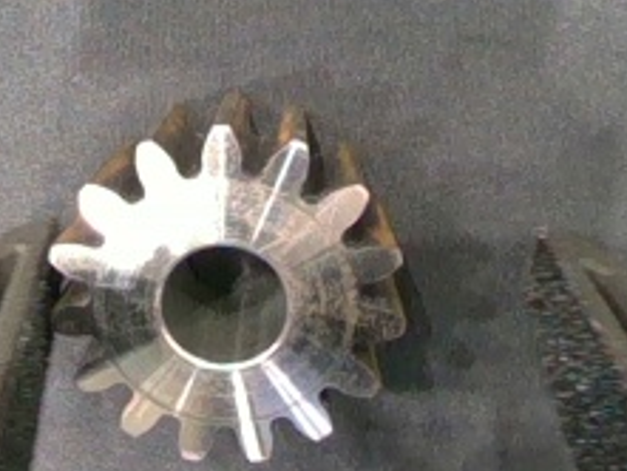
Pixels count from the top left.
The spot at pixel (x=180, y=373) is how far from the camera? (Unit: m)
It's 0.108 m away.
So how far away from us is the spot at pixel (x=290, y=364) in this picture? (Unit: m)
Approximately 0.109 m.
Roughly how much farther back than the spot at pixel (x=231, y=239) is the spot at pixel (x=424, y=341)? (Unit: m)
Roughly 0.032 m.
Find the distance between the spot at pixel (x=463, y=455) and the camera. (Unit: m)
0.142 m or so.
I'd like the distance from the camera to the spot at pixel (x=415, y=168). (Unit: m)
Its depth is about 0.128 m.
